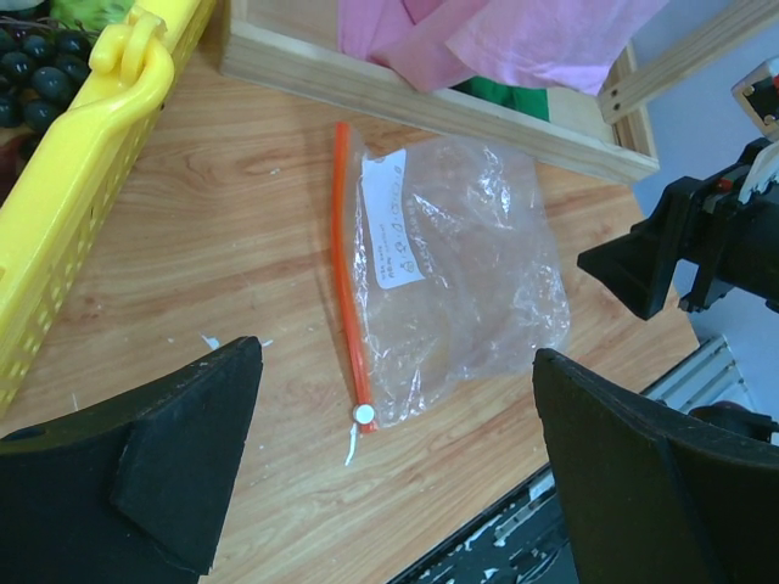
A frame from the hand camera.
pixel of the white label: (390, 219)
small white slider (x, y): (363, 415)
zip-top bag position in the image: (469, 274)
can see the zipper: yes
